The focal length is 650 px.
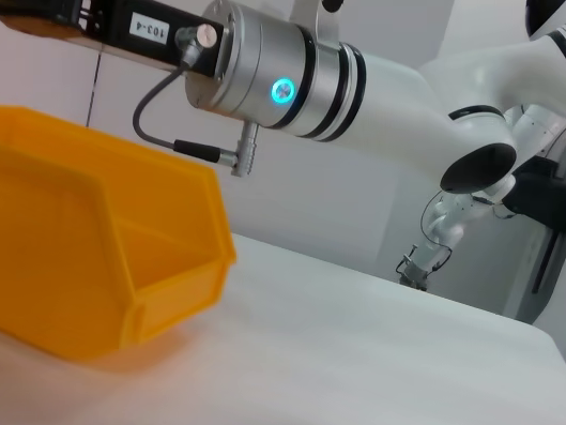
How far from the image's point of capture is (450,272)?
221.2 cm

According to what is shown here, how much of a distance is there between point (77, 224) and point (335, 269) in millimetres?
423

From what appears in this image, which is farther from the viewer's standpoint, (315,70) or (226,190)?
(226,190)

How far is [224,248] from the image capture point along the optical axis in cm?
47.8

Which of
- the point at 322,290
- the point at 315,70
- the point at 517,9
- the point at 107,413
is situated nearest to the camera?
the point at 107,413

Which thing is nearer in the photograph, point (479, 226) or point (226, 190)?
point (226, 190)

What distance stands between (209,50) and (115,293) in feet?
0.489

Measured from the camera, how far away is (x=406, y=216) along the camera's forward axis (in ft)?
7.037

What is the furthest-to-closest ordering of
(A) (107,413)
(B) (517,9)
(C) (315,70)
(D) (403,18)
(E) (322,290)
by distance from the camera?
(B) (517,9) → (D) (403,18) → (E) (322,290) → (C) (315,70) → (A) (107,413)

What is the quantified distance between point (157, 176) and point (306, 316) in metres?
0.189

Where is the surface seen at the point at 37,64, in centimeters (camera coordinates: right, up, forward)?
(-25.6, 15.4, 69.2)

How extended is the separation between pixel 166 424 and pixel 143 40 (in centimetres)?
21.4

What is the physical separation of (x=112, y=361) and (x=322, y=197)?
1.437 feet

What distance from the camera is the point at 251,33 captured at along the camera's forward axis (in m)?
0.381

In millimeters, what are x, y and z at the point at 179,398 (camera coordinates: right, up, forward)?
(-62, -112, 389)

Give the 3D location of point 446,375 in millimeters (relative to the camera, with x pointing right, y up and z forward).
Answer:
(133, -133, 530)

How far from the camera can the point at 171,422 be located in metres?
0.364

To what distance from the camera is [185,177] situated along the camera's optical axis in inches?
18.93

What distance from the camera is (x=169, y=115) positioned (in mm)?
814

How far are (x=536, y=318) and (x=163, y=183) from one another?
5.515 ft

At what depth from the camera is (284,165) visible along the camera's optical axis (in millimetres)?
805

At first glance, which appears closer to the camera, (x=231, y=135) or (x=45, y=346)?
(x=45, y=346)

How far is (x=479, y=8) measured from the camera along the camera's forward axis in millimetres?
2188
